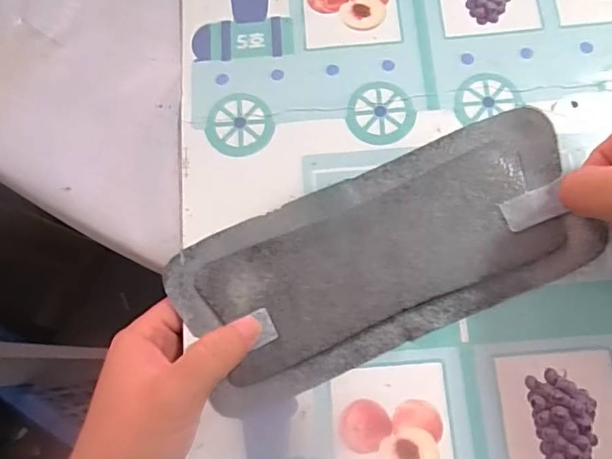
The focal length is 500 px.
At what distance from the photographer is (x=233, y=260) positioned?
279 millimetres

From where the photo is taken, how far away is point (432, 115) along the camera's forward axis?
29.7 centimetres

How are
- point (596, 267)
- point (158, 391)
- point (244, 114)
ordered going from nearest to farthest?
point (158, 391) → point (596, 267) → point (244, 114)

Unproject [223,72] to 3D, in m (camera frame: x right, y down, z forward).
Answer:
(-0.051, -0.097, 0.314)

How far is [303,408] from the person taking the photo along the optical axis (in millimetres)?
265

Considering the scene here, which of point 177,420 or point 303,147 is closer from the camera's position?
point 177,420

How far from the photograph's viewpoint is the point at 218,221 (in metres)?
0.290

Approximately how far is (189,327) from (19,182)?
0.446 ft

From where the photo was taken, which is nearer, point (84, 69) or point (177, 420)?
point (177, 420)

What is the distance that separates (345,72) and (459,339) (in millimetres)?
171

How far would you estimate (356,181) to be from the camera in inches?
11.37

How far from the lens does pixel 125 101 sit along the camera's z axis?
314 millimetres

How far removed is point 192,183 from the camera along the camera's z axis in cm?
29.7

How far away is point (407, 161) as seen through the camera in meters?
0.291

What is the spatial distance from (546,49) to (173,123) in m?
0.232

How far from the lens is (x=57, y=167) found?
0.998 feet

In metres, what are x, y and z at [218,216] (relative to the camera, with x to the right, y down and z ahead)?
(-0.050, -0.008, 0.290)

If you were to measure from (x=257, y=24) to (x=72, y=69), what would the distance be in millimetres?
120

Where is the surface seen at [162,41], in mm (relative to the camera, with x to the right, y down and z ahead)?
(-92, -120, 324)

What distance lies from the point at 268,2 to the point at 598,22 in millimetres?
207

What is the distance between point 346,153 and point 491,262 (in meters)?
0.103

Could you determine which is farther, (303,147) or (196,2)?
(196,2)

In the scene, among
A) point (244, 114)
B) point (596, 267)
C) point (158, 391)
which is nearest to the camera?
point (158, 391)
